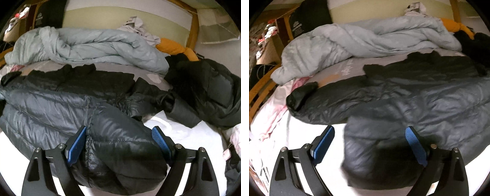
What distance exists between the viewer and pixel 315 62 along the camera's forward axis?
0.452 m

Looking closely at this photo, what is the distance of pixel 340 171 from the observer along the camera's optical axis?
12.0 centimetres

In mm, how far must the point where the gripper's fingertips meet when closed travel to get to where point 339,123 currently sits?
92

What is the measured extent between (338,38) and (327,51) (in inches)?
3.77

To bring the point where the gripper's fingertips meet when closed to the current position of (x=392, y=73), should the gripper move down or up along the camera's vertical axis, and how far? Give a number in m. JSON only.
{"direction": "up", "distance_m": 0.104}

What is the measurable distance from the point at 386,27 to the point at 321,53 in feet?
1.403

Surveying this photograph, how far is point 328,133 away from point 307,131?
16.1 cm

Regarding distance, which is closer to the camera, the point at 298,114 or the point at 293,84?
the point at 298,114

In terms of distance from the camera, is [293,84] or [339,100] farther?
[293,84]

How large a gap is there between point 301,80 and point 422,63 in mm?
638

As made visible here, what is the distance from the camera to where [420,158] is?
0.206ft

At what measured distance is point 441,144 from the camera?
10.0cm

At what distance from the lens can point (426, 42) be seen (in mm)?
440

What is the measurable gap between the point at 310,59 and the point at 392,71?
1.630ft

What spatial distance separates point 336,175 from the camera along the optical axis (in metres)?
0.114

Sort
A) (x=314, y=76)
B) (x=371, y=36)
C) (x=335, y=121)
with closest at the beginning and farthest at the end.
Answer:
(x=335, y=121) < (x=371, y=36) < (x=314, y=76)

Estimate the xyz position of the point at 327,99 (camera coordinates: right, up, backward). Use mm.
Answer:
(-118, 4, -246)

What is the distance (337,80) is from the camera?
1.221ft

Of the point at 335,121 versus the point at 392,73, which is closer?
the point at 335,121

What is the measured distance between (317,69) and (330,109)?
1.397 ft

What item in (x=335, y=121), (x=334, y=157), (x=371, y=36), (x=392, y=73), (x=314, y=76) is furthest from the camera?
(x=314, y=76)

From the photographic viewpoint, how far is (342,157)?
14.0 cm

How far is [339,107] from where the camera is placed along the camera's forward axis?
0.202m

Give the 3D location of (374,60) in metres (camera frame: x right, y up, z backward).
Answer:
(0.028, 0.208, -0.444)

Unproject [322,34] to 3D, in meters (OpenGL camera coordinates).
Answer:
(-0.305, 0.431, -0.434)

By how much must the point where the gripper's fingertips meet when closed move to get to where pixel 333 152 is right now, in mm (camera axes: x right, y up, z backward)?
(-67, -65, -17)

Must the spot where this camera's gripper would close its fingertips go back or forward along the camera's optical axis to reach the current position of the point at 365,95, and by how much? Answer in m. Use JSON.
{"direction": "forward", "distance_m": 0.072}
